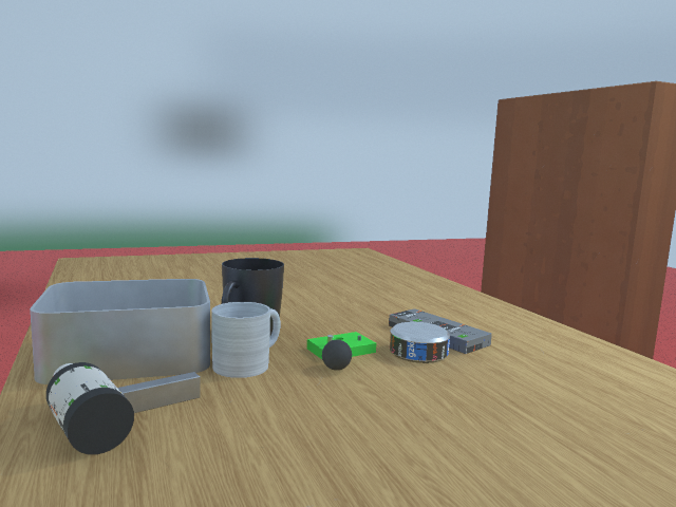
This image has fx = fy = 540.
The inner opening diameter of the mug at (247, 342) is 0.069 m.
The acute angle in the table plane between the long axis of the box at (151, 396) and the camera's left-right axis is 36°.
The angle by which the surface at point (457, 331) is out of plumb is 89°.
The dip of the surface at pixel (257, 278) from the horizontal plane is 88°.
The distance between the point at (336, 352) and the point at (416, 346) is 0.120 m.
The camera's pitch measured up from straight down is 80°.
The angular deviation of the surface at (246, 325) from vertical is 0°.
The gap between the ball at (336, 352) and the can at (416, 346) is 0.077 m.
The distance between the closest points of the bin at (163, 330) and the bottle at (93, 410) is 0.045 m.
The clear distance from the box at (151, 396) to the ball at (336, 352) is 0.164 m.
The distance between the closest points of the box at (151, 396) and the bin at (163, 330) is 0.057 m.
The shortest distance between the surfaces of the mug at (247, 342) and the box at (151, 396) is 0.054 m.
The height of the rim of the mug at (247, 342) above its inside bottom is 0.075 m.
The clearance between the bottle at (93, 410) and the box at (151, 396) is 0.007 m.
